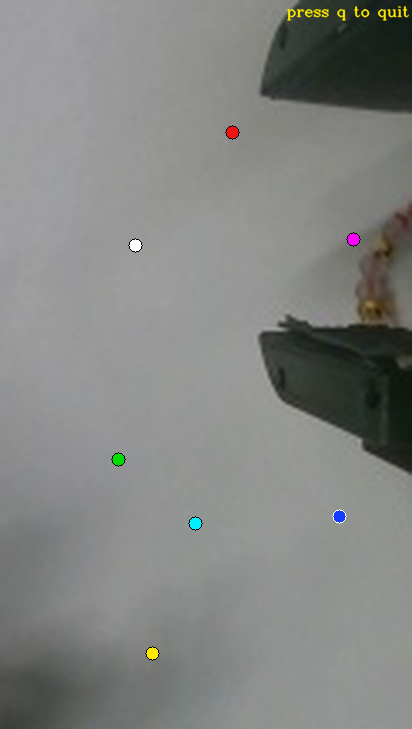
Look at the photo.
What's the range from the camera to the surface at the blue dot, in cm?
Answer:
14.0 cm
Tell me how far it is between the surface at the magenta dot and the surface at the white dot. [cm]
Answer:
5.2 cm
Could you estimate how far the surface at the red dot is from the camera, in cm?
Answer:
13.8 cm
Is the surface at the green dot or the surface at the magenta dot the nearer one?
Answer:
the surface at the magenta dot
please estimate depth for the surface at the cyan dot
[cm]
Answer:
16.3 cm
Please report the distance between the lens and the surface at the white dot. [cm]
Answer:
15.8 cm
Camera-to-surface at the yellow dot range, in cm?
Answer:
17.8 cm
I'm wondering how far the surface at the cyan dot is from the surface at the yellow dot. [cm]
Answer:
3.7 cm
